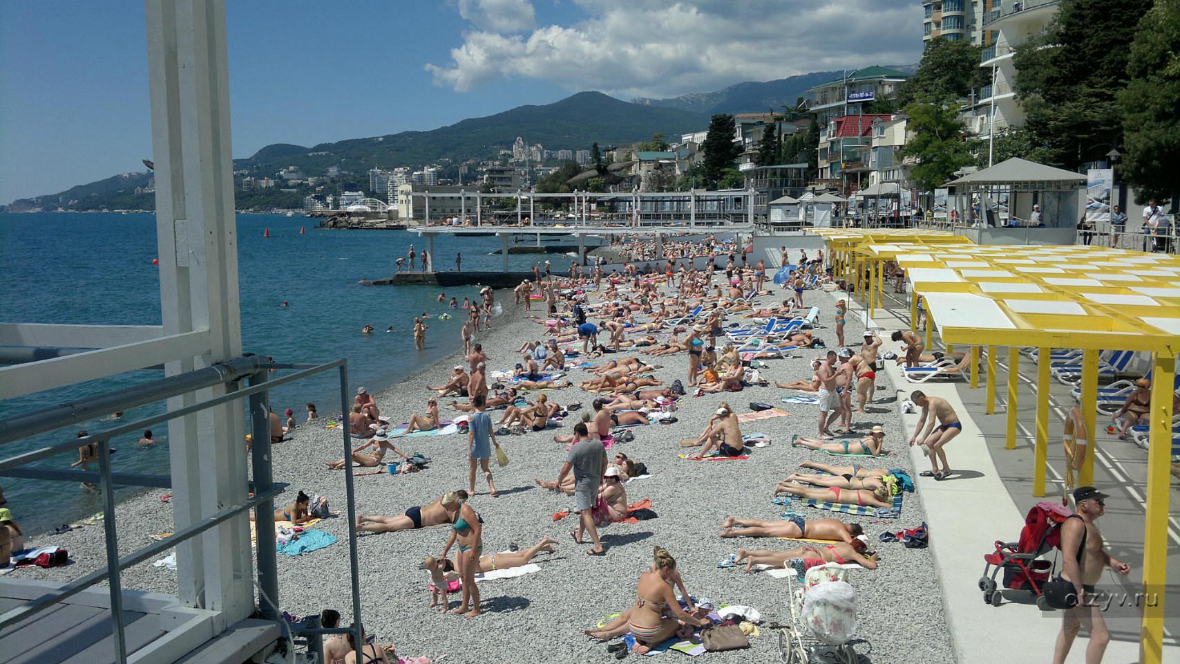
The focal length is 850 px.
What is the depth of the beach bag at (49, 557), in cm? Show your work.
Endpoints: (34, 560), (69, 556)
Physical span ≈ 36.1 cm
Span in pixels = sqrt((69 - 34)^2 + (560 - 556)^2) = 35 px
Depth = focal length * physical span / span in pixels = 850 * 36.1 / 35 = 876.7 cm
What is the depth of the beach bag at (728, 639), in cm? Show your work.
Endpoints: (702, 641), (746, 635)
Physical span ≈ 33.2 cm
Span in pixels = sqrt((746 - 702)^2 + (641 - 635)^2) = 44 px
Depth = focal length * physical span / span in pixels = 850 * 33.2 / 44 = 641.4 cm
